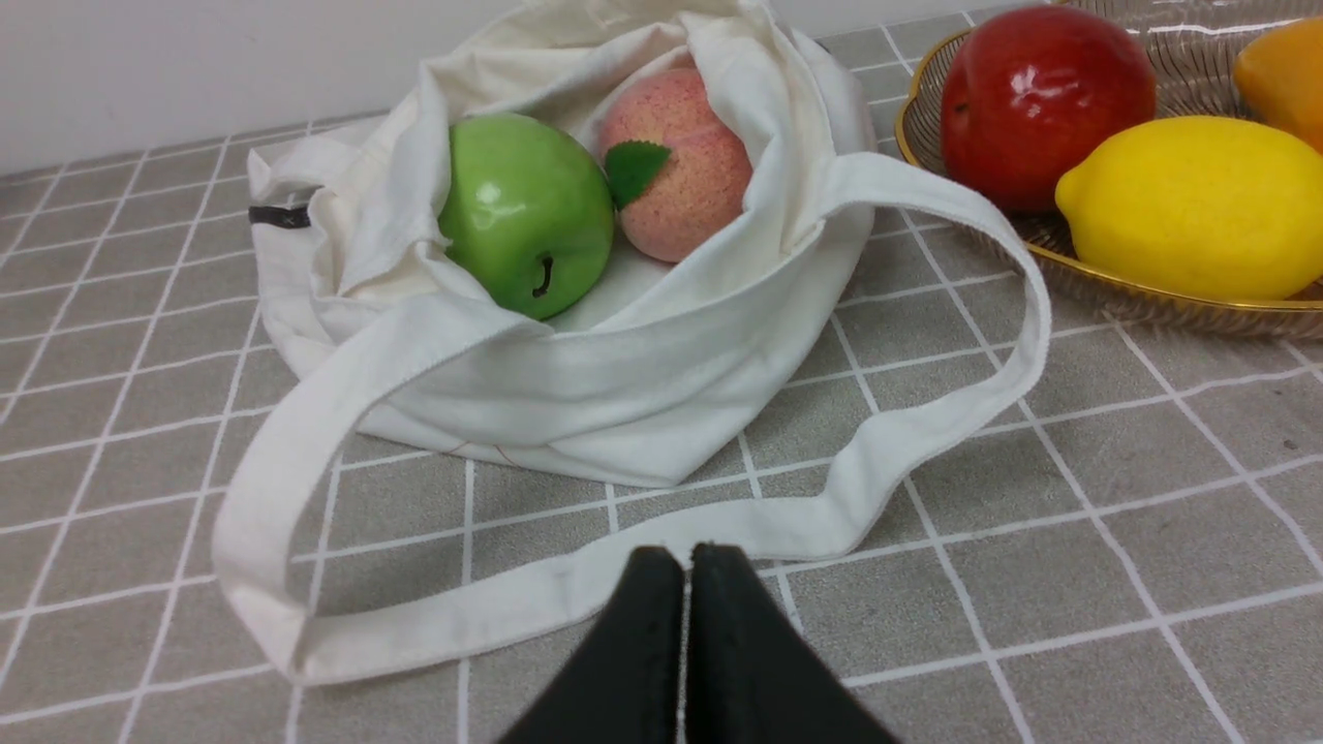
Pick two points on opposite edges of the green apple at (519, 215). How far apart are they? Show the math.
True size ≈ 6.6 cm
Opposite edges: (444, 206), (613, 228)
Size in the image = √((613 - 444)² + (228 - 206)²) = 170 px
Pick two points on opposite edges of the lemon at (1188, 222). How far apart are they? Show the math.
True size ≈ 6.4 cm
Opposite edges: (1188, 116), (1188, 296)
Size in the image = 296 - 116 = 180 px
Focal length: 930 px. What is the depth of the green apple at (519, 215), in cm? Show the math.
Distance = focal length · true size / size in the image = 930 · 6.6 / 170 = 36.1 cm
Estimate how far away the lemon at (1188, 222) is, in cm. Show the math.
Distance = focal length · true size / size in the image = 930 · 6.4 / 180 = 33.1 cm
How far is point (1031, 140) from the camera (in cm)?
35.2
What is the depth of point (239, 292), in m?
0.42
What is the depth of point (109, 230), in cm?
47.9
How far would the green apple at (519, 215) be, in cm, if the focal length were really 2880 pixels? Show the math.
Distance = focal length · true size / size in the image = 2880 · 6.6 / 170 = 111.8 cm
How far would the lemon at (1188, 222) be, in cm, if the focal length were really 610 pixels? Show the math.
Distance = focal length · true size / size in the image = 610 · 6.4 / 180 = 21.7 cm
